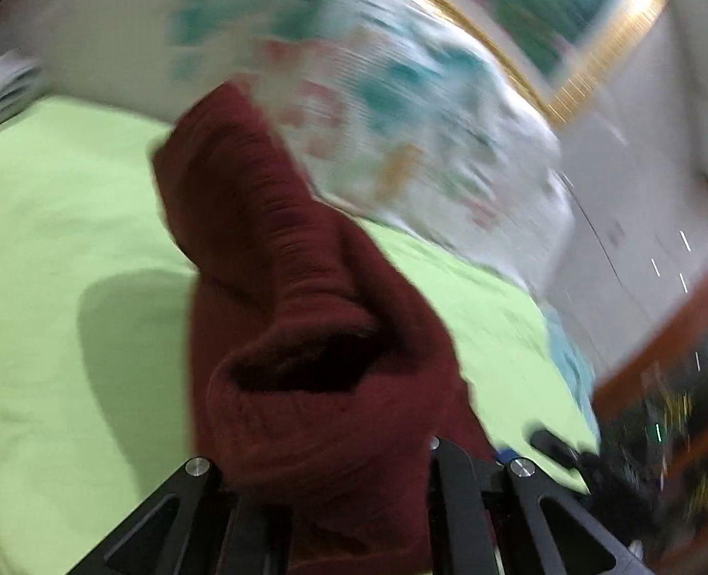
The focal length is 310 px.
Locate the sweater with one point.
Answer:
(315, 345)

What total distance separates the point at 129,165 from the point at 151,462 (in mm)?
314

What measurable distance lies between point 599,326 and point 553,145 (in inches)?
50.03

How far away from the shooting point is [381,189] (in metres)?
0.519

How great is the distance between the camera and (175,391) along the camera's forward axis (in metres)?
0.187

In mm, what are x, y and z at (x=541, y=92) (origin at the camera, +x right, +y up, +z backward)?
(482, 517, -593)

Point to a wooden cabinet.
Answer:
[697,365]

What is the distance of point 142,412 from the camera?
16.2 centimetres

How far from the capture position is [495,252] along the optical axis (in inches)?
27.69

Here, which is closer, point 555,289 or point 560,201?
point 560,201

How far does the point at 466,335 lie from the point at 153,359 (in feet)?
1.462

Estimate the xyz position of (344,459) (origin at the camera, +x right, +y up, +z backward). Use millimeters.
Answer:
(-2, -37, -60)

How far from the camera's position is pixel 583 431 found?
1.720 feet

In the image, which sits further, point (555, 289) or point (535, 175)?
point (555, 289)

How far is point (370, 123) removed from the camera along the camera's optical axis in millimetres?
441

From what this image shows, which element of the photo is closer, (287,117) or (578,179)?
(287,117)

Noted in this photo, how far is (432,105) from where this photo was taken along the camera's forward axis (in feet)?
1.494

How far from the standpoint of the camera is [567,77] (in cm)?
56.1

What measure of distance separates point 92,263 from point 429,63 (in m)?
0.539
